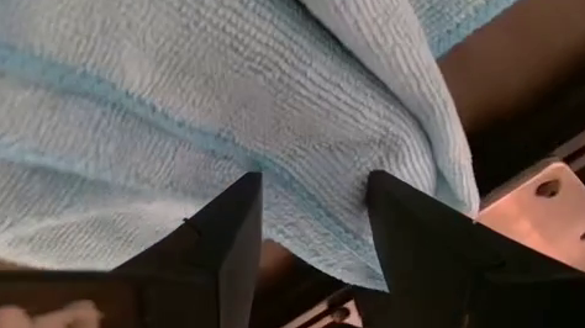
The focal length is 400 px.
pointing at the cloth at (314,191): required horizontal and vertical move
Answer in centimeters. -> Right: 0.0 cm / down: 0.2 cm.
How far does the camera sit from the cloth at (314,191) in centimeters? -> ~11.1 cm.
